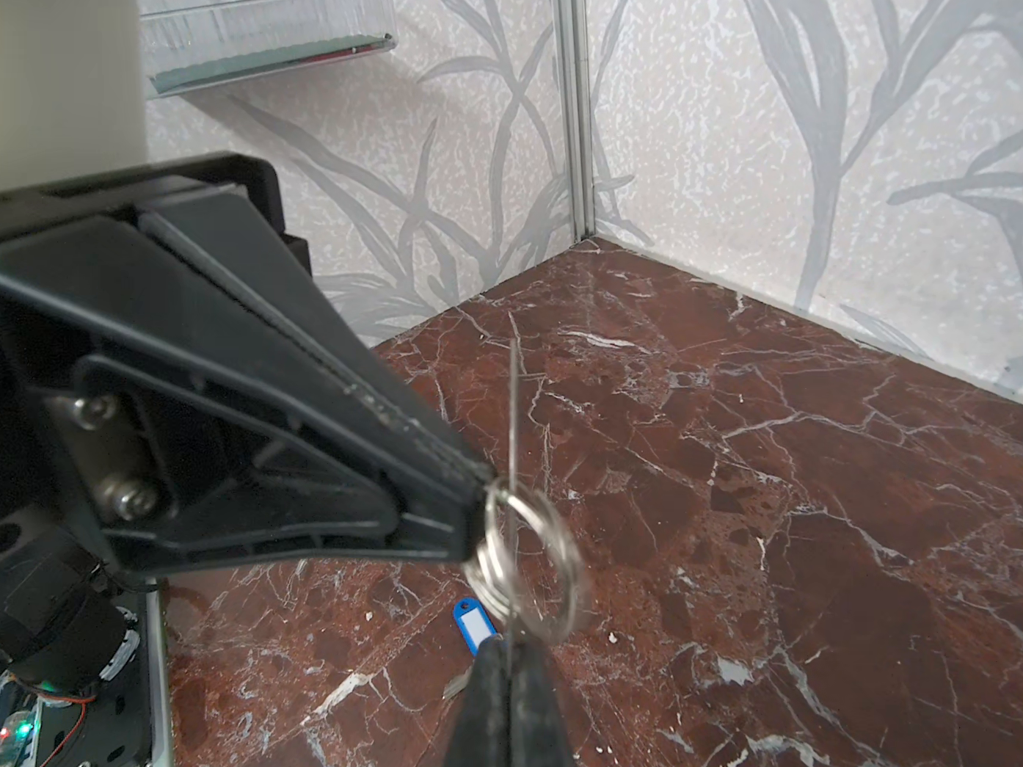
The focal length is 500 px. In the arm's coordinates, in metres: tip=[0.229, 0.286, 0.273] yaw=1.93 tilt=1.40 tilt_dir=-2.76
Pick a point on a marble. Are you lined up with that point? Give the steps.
Marble: at (909, 605)
Where the gripper would land if lowered straight down: (496, 664)
Error right in the picture ~ 0.241 m
Error up in the picture ~ 0.136 m
Picture right, in the arm's axes = (cos(yaw), sin(yaw)) = (cos(1.93), sin(1.93)) = (-0.352, 0.936)
Picture up, in the arm's axes = (-sin(yaw), cos(yaw)) = (-0.936, -0.352)
Move = error right * picture right + error up * picture up = 0.241 * (-0.352, 0.936) + 0.136 * (-0.936, -0.352) = (-0.212, 0.178) m
Goal = tip + move = (0.229, 0.286) + (-0.212, 0.178) = (0.017, 0.464) m
Distance to move = sqrt((-0.212)**2 + 0.178**2) = 0.277 m
Lined up (within 0.02 m)? 0.277 >= 0.02, so no
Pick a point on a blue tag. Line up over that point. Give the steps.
Blue tag: at (464, 617)
Where the gripper would land if lowered straight down: (496, 664)
Error right in the picture ~ -0.068 m
Error up in the picture ~ 0.158 m
Picture right, in the arm's axes = (cos(yaw), sin(yaw)) = (cos(1.93), sin(1.93)) = (-0.352, 0.936)
Picture up, in the arm's axes = (-sin(yaw), cos(yaw)) = (-0.936, -0.352)
Move = error right * picture right + error up * picture up = -0.068 * (-0.352, 0.936) + 0.158 * (-0.936, -0.352) = (-0.124, -0.119) m
Goal = tip + move = (0.229, 0.286) + (-0.124, -0.119) = (0.105, 0.167) m
Distance to move = sqrt((-0.124)**2 + (-0.119)**2) = 0.172 m
Lined up to begin with (within 0.02 m)? 0.172 >= 0.02, so no
